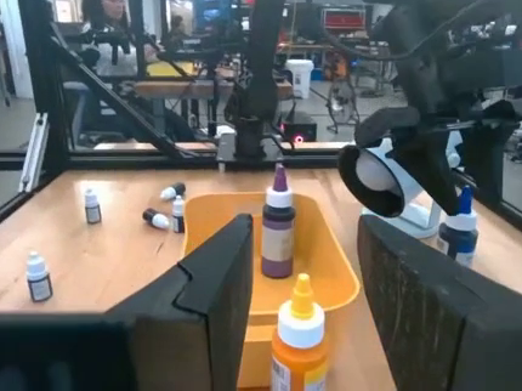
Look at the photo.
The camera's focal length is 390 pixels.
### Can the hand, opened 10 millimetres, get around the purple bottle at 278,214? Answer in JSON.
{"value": false}

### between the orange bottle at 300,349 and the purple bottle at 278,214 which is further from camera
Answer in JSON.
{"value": "purple bottle"}

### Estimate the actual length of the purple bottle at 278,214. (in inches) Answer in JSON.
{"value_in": 4.8}

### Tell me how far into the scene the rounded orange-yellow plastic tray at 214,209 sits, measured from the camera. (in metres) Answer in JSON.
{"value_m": 0.438}

